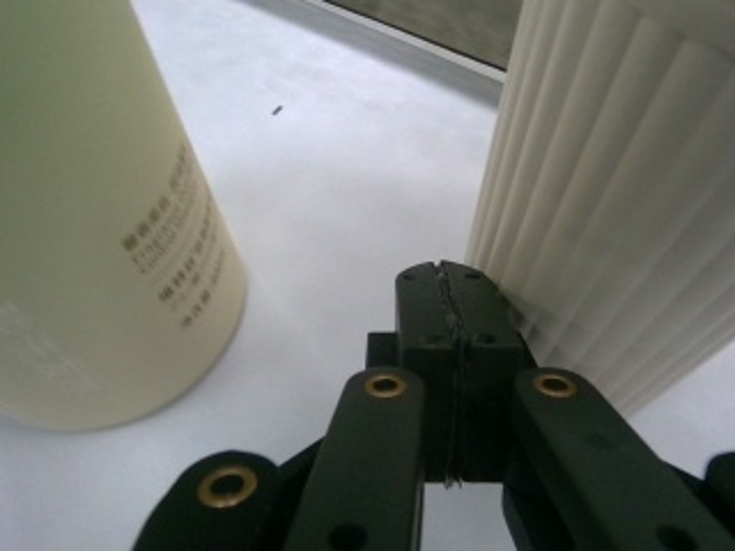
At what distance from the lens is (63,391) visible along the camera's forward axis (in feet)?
0.376

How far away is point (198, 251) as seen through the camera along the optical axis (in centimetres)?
12.1

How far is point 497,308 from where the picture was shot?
8.6 centimetres

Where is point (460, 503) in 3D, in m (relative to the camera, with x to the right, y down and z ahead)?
(0.024, 0.058, 0.125)

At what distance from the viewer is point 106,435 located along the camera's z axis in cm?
13.9

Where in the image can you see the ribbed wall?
(667, 207)

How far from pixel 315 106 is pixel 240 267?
3.49 inches

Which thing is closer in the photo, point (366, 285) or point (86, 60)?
point (86, 60)

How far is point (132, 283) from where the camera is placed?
4.08 inches

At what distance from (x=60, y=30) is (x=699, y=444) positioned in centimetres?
16.6

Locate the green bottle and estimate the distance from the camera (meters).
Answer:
(47,207), 0.081 meters

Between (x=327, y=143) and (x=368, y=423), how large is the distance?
0.152 metres

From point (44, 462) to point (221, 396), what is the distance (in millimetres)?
47

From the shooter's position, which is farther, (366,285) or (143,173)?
(366,285)

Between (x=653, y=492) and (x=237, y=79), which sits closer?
(x=653, y=492)

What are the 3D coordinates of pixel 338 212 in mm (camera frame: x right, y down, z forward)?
(-10, -22, 178)

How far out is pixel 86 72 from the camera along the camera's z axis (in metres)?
0.079

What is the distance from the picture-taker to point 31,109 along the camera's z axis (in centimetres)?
7.2

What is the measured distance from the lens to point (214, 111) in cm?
21.0
